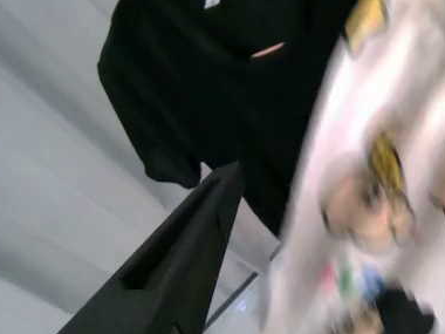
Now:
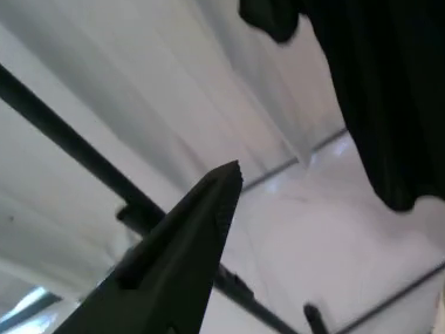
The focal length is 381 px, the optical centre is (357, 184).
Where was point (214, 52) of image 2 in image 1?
[148, 199]
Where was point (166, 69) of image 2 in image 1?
[105, 229]
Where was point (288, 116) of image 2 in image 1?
[237, 234]
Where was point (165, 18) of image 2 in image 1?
[93, 184]
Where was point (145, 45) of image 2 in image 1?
[79, 214]
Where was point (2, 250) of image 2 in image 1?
out of view
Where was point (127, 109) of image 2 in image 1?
[72, 279]
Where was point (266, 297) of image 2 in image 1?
out of view
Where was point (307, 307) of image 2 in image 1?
out of view
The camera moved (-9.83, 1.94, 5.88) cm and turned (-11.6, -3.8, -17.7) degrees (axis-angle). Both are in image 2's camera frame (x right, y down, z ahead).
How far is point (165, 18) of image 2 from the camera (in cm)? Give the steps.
In image 1: (93, 184)
Lens distortion: too large to triangulate
Depth ≈ 105.1 cm
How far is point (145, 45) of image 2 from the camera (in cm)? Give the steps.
In image 1: (79, 214)
Lens distortion: too large to triangulate
Depth ≈ 107.6 cm
